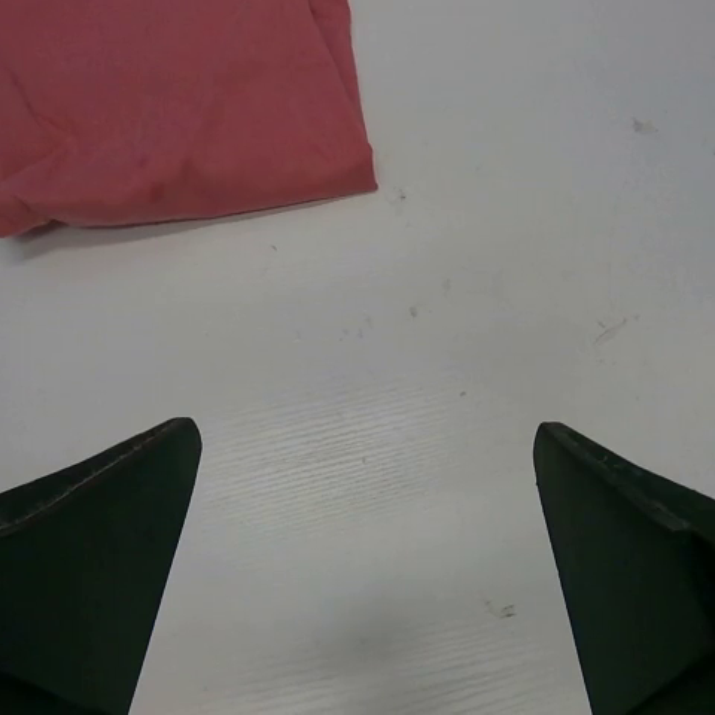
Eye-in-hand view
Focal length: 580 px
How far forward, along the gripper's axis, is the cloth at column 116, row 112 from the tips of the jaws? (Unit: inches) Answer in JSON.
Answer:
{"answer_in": 11.4}
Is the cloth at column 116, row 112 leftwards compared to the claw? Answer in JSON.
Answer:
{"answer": true}
